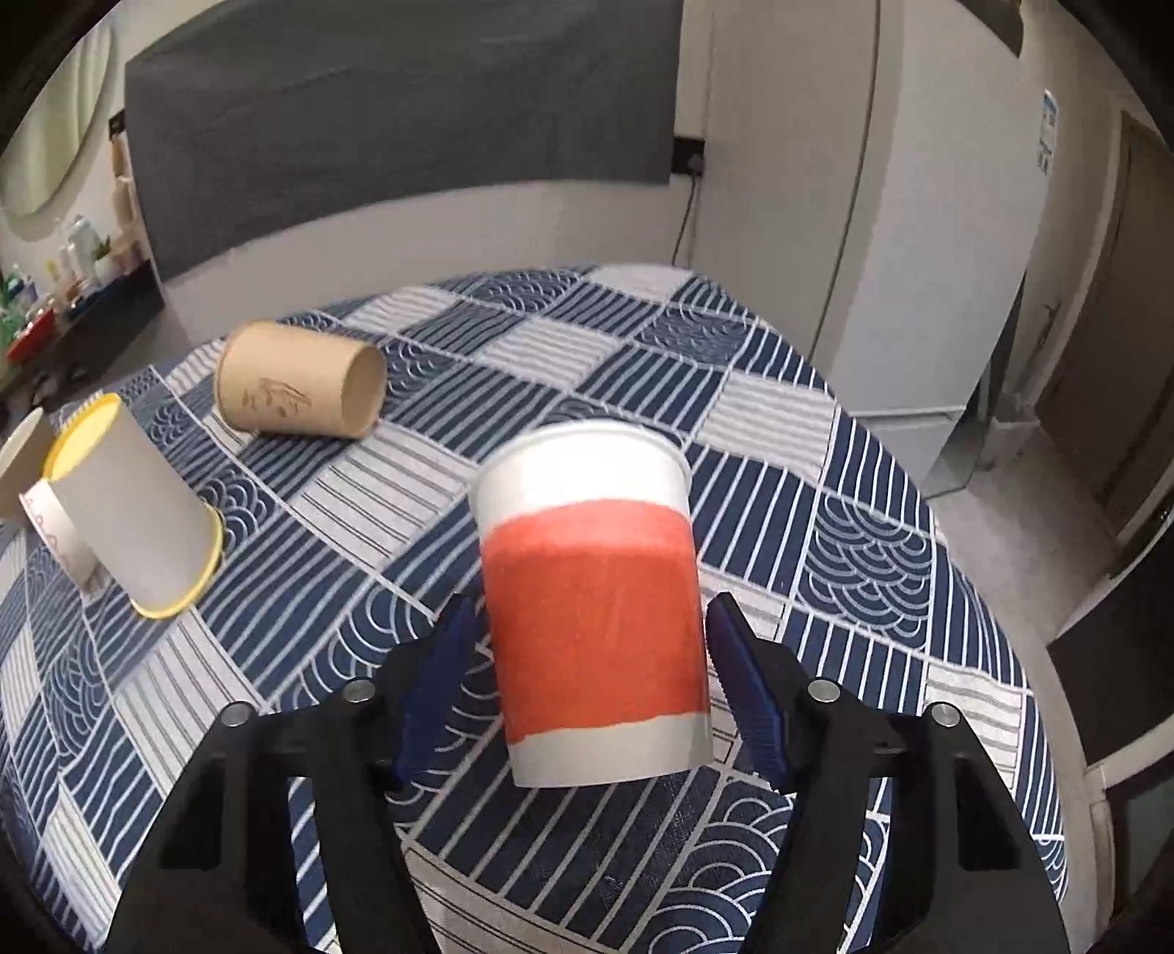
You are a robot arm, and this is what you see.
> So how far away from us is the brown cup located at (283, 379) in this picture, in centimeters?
18.8 centimeters
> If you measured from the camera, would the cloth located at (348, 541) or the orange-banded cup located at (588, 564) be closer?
the orange-banded cup
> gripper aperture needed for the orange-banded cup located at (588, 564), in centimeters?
5.5 centimeters
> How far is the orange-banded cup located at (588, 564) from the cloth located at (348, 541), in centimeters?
13.2 centimeters
